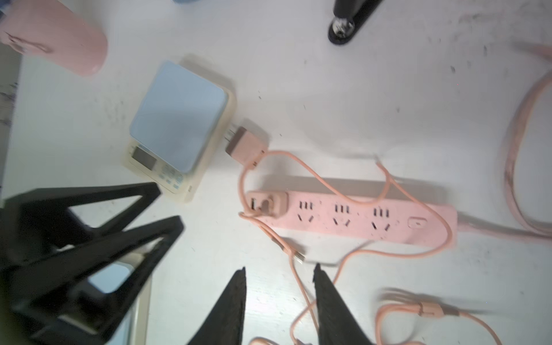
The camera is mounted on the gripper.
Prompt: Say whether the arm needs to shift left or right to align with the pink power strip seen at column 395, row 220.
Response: right

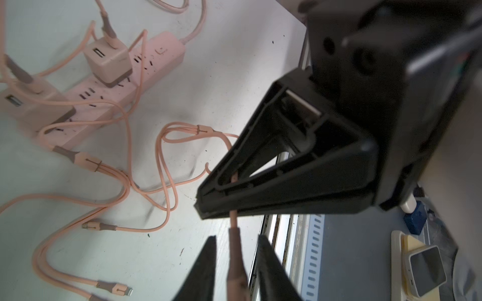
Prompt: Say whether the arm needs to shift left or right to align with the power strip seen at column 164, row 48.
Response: left

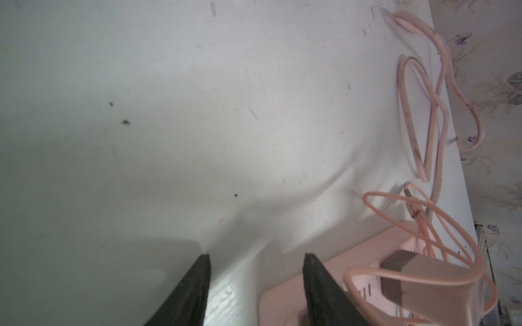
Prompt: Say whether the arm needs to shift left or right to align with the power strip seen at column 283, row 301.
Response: right

